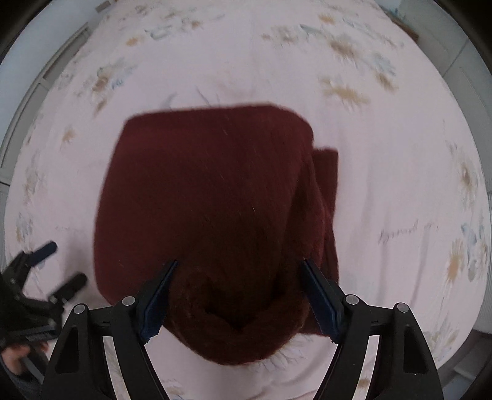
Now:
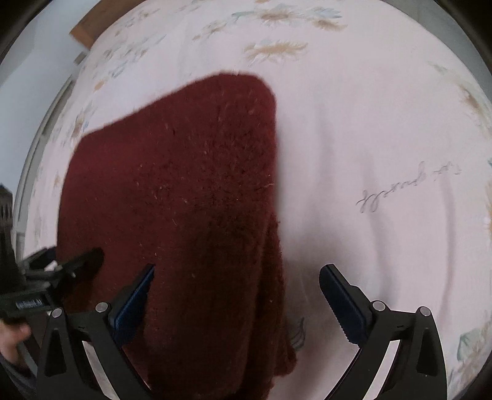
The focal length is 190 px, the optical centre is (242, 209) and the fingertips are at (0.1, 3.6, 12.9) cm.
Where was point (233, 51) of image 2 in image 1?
[311, 77]
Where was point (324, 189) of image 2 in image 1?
[363, 225]
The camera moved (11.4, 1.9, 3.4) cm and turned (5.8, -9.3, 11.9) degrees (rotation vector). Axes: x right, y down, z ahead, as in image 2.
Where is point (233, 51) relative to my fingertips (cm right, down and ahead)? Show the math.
In image 1: (311, 77)
Lens distortion: too large to triangulate
Depth ≈ 19.8 cm
Right of the camera ≈ -1.2 cm
Down from the camera ≈ -22.3 cm
From the fingertips = (right, down, depth) − fingertips = (-1.2, -22.3, 19.8) − (0.1, 3.6, 12.9) = (-1.3, -25.9, 6.9) cm
Between the fingers? no
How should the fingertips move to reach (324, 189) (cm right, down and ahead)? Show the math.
In image 1: (363, 225)
Lens distortion: too large to triangulate
Depth ≈ 12.9 cm
Right of the camera ≈ 6.0 cm
Down from the camera ≈ -1.5 cm
From the fingertips = (right, down, depth) − fingertips = (6.0, -1.5, 12.9) − (0.1, 3.6, 12.9) = (5.9, -5.1, 0.0) cm
Between the fingers? no
